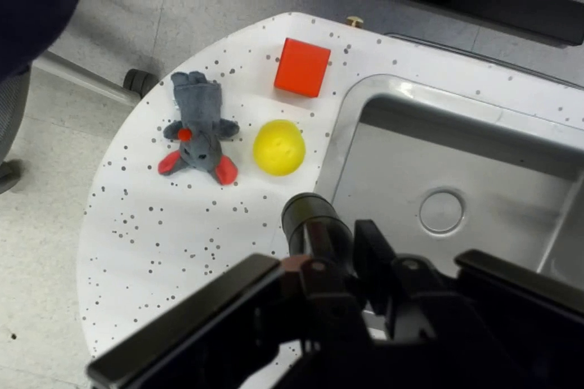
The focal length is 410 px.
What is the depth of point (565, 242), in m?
0.360
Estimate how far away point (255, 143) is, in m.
0.252
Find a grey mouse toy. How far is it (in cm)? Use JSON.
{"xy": [200, 128], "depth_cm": 25.0}
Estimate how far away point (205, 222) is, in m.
0.303
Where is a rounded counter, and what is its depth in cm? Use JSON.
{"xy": [159, 242], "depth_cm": 30.6}
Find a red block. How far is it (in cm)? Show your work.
Location: (302, 68)
Edge pixels: (295, 93), (309, 43)
Size in pixels = sqrt((309 - 295)**2 + (93 - 43)**2) = 52 px
Physical size ~ 3.1 cm
Depth = focal length * physical size / size in pixels = 410 * 3.1 / 52 = 24.4 cm
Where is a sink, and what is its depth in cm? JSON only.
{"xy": [439, 94], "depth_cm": 27.9}
